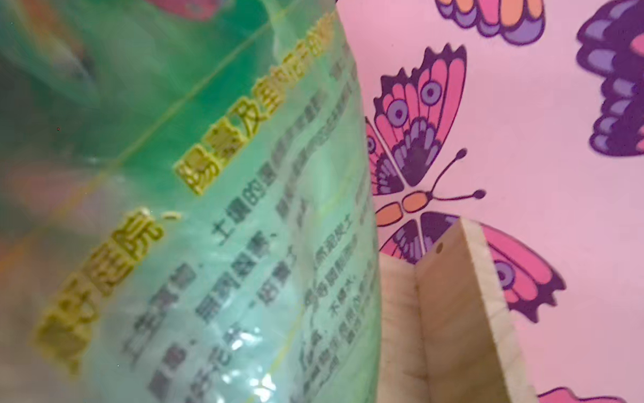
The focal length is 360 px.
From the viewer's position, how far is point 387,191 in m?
0.389

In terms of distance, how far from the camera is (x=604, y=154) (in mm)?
258

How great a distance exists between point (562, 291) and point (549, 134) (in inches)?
3.83

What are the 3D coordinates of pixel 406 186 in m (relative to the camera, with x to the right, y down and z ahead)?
(0.075, -0.012, 0.371)

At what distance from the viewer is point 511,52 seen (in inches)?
11.63

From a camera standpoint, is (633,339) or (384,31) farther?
(384,31)

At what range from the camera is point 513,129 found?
297 millimetres

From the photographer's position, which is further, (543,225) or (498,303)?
(543,225)

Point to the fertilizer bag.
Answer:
(128, 196)

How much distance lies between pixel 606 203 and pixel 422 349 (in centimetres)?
13.6

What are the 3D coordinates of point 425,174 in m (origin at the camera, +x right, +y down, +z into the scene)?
(0.088, -0.021, 0.355)

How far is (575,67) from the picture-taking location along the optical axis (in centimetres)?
26.8

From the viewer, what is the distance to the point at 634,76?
24.7 cm

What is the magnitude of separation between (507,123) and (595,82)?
0.165 ft

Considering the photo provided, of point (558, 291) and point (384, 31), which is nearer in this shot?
point (558, 291)

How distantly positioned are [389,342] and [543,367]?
0.434 ft

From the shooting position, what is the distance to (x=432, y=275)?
0.258m

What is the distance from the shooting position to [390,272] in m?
0.270
